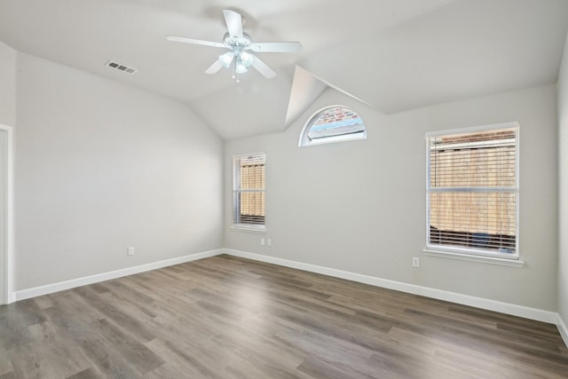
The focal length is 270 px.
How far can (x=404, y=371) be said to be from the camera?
2.02 m

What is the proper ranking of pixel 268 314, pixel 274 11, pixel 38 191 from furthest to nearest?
1. pixel 38 191
2. pixel 268 314
3. pixel 274 11

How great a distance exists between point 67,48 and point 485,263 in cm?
545

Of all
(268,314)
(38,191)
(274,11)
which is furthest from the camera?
(38,191)

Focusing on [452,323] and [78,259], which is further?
[78,259]

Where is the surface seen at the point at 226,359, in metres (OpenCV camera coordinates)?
(-0.45, 1.35, 2.16)

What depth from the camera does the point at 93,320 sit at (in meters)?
2.80

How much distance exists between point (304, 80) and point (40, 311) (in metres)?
4.28

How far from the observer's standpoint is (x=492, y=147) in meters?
3.11

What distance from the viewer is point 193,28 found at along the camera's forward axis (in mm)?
2805

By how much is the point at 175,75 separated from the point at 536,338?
202 inches

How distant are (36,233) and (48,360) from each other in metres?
2.00

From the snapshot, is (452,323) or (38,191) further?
(38,191)

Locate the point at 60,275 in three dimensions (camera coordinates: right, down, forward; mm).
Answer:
(-2996, 1156, 3664)

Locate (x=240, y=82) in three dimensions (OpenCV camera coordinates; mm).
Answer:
(-665, -1646, 4219)

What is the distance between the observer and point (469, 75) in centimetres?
286

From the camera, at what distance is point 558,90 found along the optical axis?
2619 millimetres

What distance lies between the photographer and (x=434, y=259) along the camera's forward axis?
11.1ft

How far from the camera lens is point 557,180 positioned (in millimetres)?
2701

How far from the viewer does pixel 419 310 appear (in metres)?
3.05

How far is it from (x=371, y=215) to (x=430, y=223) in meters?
0.75

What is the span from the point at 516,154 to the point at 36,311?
217 inches

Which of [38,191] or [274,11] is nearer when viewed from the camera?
[274,11]
